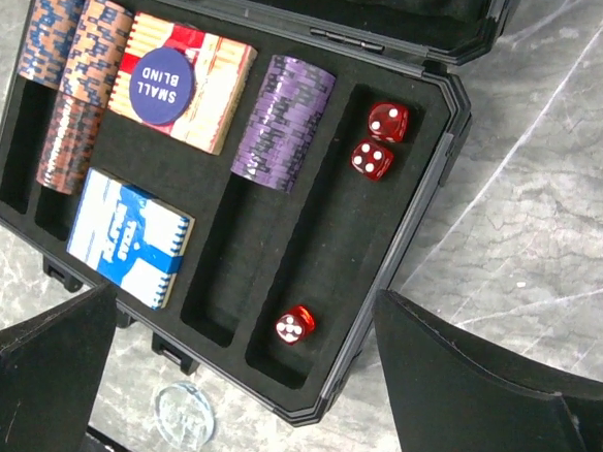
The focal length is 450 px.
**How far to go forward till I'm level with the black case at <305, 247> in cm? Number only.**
9.2

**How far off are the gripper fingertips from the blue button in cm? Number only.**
18.1

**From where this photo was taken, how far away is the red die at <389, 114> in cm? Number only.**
23.4

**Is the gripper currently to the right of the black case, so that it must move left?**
no

